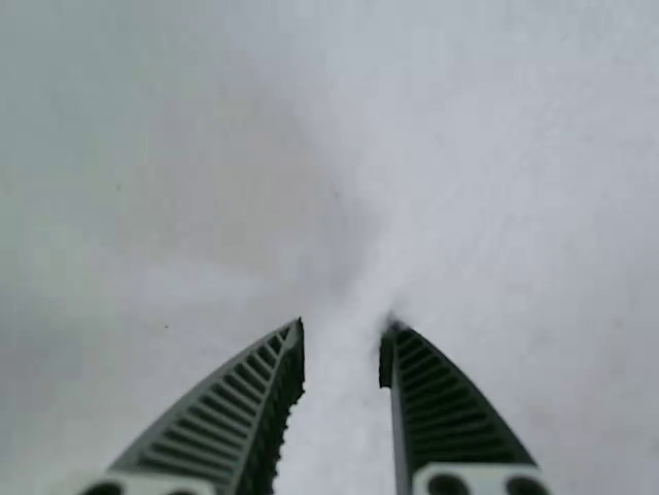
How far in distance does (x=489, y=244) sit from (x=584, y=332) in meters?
0.045

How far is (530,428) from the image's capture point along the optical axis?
15.6 cm

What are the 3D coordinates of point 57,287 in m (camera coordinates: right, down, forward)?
(-0.080, 0.011, 0.137)

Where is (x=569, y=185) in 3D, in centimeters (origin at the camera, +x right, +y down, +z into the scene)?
(7.9, -2.1, 15.4)

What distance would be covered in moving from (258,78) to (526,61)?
0.086 meters

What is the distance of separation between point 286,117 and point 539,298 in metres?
0.101

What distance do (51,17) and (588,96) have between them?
0.168 meters

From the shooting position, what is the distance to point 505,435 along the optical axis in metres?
0.089

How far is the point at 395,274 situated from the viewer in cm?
14.9

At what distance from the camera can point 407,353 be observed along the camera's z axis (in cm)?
12.0

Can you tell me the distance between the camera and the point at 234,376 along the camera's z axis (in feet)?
0.346

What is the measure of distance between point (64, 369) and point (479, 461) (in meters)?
0.118

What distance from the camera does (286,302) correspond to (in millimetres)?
145

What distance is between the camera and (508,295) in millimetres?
153

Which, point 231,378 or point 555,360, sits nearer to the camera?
point 231,378

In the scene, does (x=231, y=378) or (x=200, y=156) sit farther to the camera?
(x=200, y=156)

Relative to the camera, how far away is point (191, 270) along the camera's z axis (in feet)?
0.464

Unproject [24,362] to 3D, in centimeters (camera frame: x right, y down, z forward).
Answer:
(-9.0, 3.3, 13.7)

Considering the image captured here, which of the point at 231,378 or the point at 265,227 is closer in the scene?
the point at 231,378

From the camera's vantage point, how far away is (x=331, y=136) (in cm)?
14.5

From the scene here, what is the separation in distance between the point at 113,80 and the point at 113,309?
0.067 m
